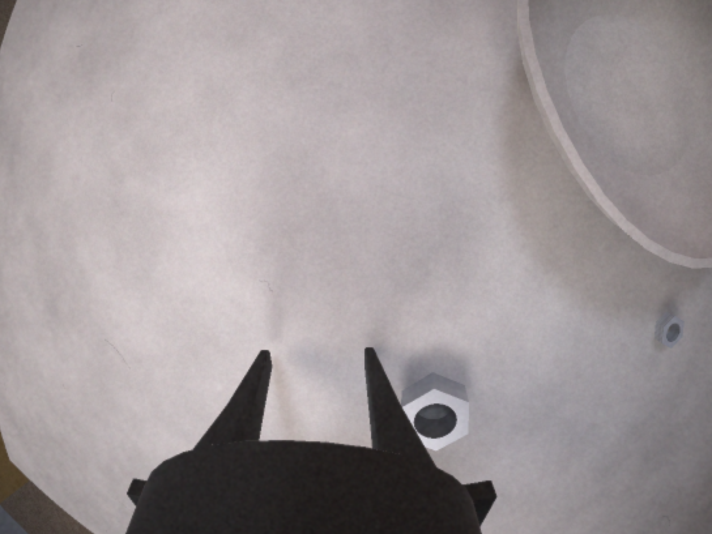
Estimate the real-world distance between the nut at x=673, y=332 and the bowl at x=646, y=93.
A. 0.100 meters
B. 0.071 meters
A
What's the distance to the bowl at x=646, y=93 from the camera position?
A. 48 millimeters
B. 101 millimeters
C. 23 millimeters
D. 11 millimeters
B
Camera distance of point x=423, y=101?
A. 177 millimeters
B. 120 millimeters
B
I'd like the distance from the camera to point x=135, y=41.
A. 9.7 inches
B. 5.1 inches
B
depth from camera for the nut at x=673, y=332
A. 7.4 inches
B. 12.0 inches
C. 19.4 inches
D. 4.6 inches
D
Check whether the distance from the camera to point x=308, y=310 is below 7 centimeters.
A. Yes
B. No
B
